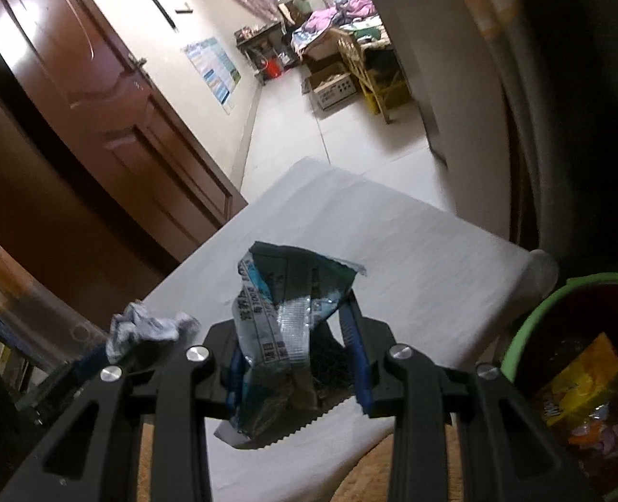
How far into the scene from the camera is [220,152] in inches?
64.98

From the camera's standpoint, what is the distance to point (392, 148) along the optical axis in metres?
1.282

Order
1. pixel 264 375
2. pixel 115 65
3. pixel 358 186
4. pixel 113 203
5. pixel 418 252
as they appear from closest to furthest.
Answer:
pixel 264 375
pixel 418 252
pixel 358 186
pixel 113 203
pixel 115 65

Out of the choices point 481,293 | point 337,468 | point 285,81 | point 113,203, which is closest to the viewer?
point 337,468

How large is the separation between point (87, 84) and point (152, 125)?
0.332 m

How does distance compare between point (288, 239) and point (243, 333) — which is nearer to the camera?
point (243, 333)

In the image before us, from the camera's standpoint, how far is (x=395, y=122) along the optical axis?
1.391 meters

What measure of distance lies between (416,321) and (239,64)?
3556 millimetres

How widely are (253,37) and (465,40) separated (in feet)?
12.882

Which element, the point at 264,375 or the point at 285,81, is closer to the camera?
the point at 264,375

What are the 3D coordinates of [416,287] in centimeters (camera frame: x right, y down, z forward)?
(12.9, 4.6, 33.4)

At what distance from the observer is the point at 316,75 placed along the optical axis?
1804mm

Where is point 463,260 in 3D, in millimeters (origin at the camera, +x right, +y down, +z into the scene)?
(187, 15, 321)

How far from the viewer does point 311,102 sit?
214.9 centimetres

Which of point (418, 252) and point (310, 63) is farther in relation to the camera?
point (310, 63)

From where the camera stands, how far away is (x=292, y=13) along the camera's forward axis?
2.991m

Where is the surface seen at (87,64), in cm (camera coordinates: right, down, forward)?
(-70.9, -57.5, 59.0)

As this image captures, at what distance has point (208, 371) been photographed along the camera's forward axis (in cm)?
7.2

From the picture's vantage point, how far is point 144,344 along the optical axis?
15.8 cm

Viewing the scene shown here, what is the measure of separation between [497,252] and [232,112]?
226.2cm

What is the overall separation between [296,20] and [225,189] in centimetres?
329.7

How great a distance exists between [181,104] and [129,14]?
0.706 metres

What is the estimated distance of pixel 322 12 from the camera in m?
2.043
